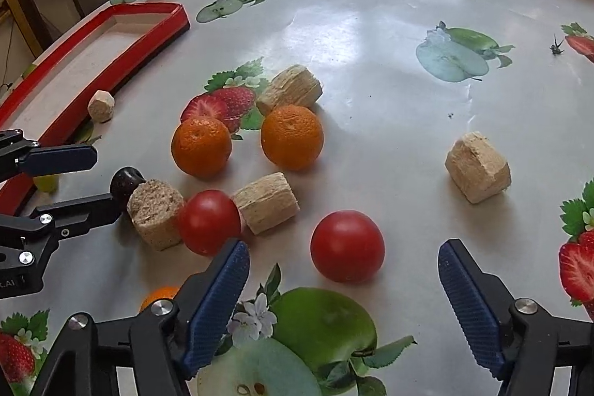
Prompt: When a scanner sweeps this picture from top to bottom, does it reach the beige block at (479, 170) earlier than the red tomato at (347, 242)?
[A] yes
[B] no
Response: A

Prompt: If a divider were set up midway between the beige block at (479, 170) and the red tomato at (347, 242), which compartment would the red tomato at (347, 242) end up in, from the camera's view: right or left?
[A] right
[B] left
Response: B

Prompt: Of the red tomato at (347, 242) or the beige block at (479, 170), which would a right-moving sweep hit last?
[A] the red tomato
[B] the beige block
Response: B

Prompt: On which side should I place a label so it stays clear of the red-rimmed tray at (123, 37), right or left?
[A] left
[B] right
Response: B

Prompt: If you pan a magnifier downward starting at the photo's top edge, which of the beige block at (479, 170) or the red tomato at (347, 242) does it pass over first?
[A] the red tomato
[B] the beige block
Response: B

